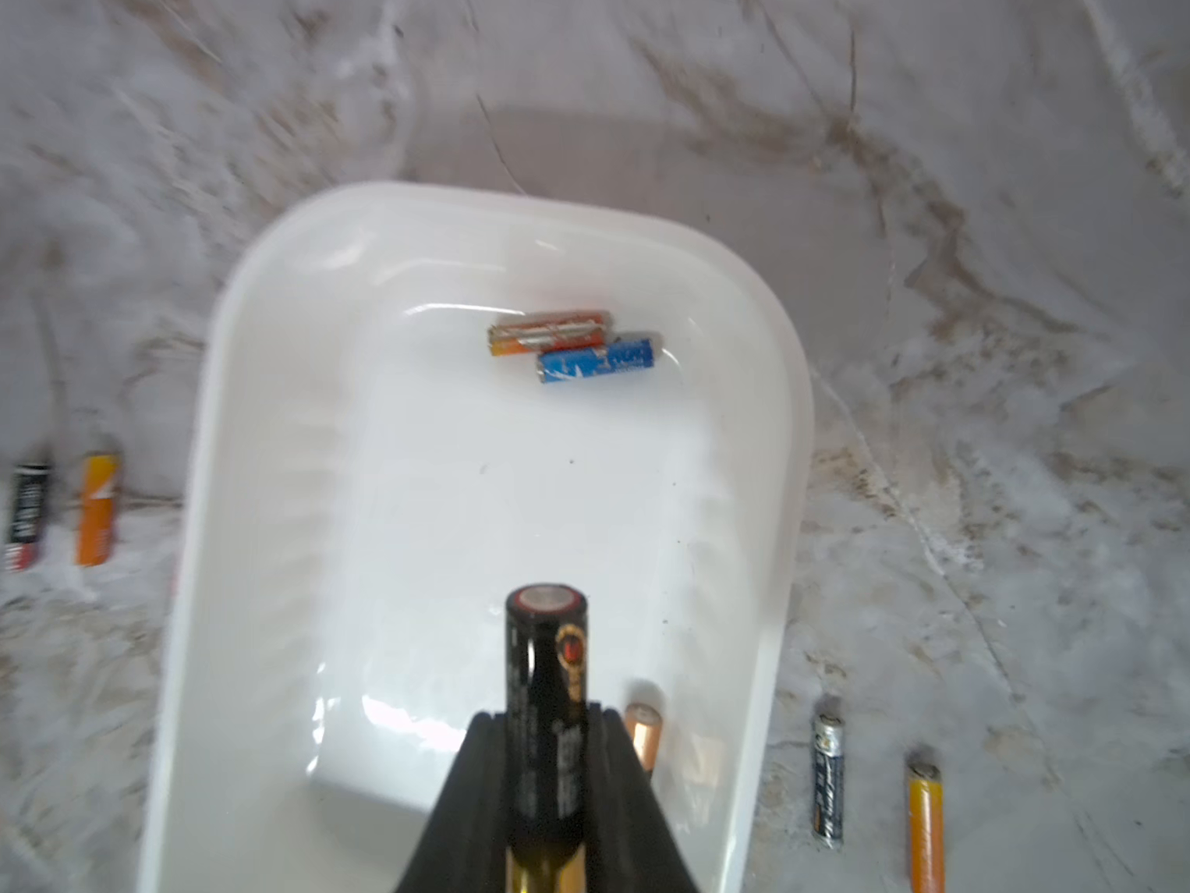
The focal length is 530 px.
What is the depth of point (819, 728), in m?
0.192
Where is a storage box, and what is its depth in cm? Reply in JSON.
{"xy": [441, 509], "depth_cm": 20.5}
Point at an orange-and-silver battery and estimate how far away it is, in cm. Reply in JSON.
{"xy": [551, 331], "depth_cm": 19.5}
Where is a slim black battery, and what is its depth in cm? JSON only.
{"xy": [826, 777], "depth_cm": 19.1}
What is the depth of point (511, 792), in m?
0.073
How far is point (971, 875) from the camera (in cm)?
19.3
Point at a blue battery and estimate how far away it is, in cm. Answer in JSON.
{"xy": [597, 359], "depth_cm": 19.1}
